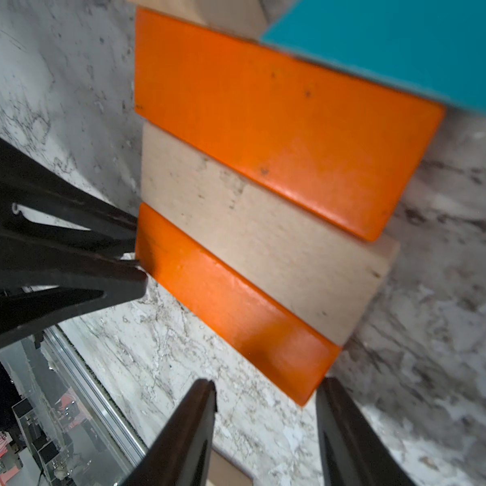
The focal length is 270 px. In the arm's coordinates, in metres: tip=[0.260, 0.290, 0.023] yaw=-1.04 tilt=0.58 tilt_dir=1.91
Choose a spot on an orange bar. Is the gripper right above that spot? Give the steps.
Orange bar: pixel (276, 341)
Going straight down, the gripper lands at: (284, 361)
Error right in the picture ≈ 0.008 m (measured parallel to the ground, though from here the point appears left of the landing spot)
Error up in the picture ≈ 0.027 m
Picture right, in the arm's axes = (cos(yaw), sin(yaw)) = (cos(-1.04), sin(-1.04)) = (0.506, -0.862)
Picture up, in the arm's axes = (-sin(yaw), cos(yaw)) = (0.862, 0.506)
Move = error right · picture right + error up · picture up = 0.008 · (0.506, -0.862) + 0.027 · (0.862, 0.506) = (0.027, 0.007) m
New position = tip + move = (0.260, 0.290) + (0.027, 0.007) = (0.287, 0.297) m
Distance to move = √(0.027² + 0.007²) = 0.028 m
Lined up (within 0.02 m)? 0.028 ≥ 0.02, so no
